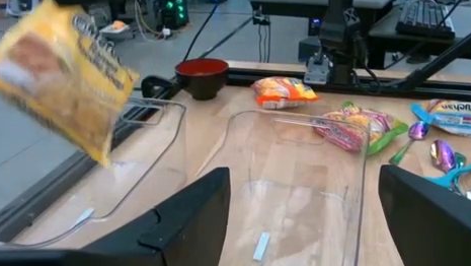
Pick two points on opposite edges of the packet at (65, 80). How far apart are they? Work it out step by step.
Actual size ≈ 10.6 cm
Opposite edges: (38, 121), (98, 32)
Size in pixels = √((98 - 38)² + (121 - 32)²) = 107 px
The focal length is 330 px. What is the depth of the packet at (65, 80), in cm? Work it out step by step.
Depth = focal length · actual size / size in pixels = 330 · 10.6 / 107 = 32.7 cm
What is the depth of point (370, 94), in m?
0.71
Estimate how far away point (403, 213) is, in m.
0.09
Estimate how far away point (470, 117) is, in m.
0.55
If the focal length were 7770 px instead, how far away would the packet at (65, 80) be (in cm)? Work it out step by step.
Depth = focal length · actual size / size in pixels = 7770 · 10.6 / 107 = 769.7 cm
